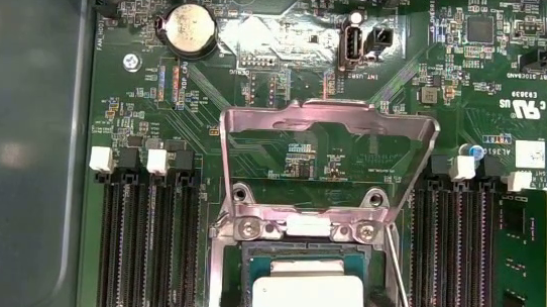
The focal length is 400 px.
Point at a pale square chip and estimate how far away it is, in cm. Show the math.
Location: (529, 151)
Opposite edges: (515, 154), (545, 154)
Span in the image = 545 − 515 = 30 px
True span ≈ 1.3 cm
Depth = focal length × true span / span in the image = 400 × 1.3 / 30 = 17.3 cm
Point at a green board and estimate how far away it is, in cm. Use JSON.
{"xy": [457, 45], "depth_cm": 17.1}
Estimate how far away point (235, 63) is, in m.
0.17
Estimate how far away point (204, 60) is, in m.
0.17
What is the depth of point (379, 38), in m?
0.16
